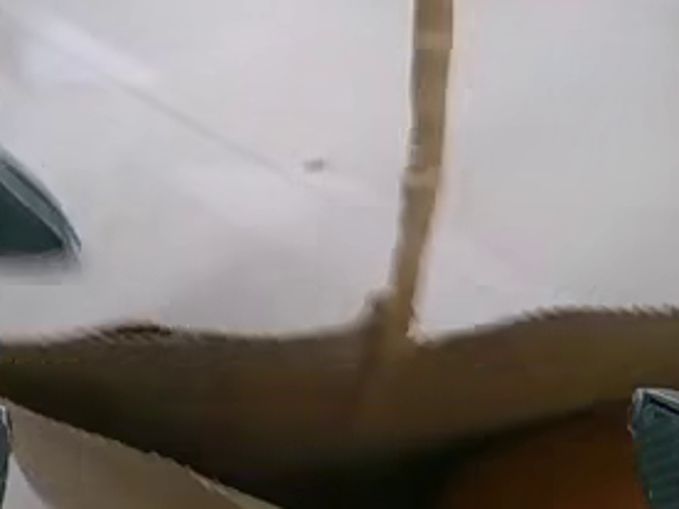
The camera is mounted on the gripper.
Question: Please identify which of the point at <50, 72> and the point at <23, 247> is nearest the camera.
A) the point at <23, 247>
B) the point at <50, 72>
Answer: A) the point at <23, 247>

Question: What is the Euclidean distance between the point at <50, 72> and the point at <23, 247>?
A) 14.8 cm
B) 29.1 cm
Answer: B) 29.1 cm

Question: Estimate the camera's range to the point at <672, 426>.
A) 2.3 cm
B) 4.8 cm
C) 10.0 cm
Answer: C) 10.0 cm

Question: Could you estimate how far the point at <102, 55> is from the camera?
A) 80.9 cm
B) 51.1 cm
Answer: B) 51.1 cm

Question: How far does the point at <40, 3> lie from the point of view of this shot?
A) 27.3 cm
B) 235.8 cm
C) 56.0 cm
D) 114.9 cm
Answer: C) 56.0 cm

